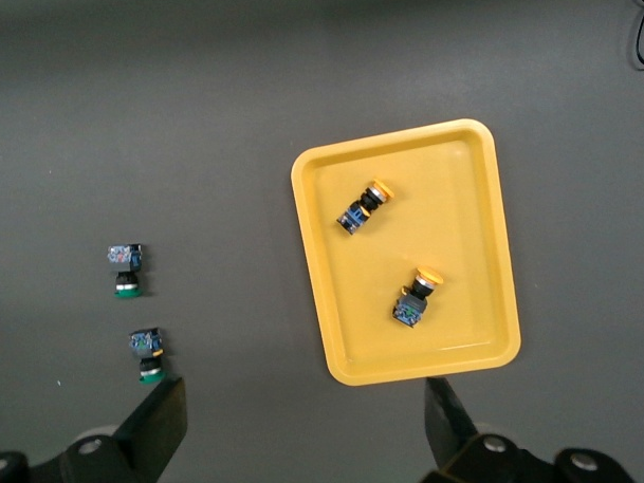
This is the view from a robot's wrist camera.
the surface at (563,42) range from camera: 52.1 cm.
sensor-to-yellow tray at (459,215) distance: 55.8 cm.
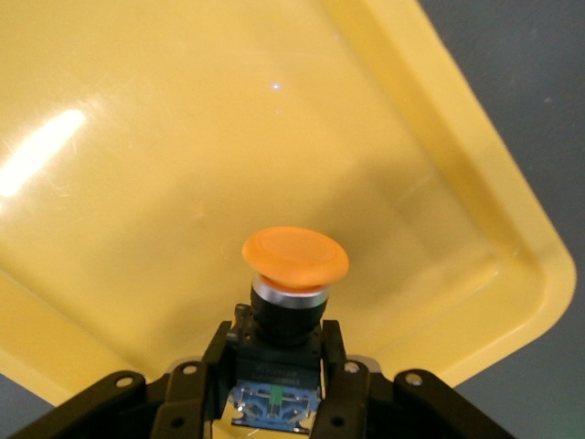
the orange-yellow button at (292,273) range from camera: 12.5 cm.
sensor-to-surface at (468,111) distance: 14.8 cm.
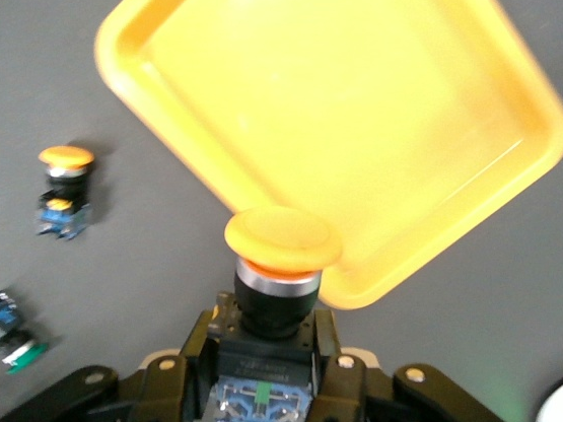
the surface at (85,109) range from camera: 34.6 cm.
sensor-to-yellow-capped button at (281,242) distance: 13.1 cm.
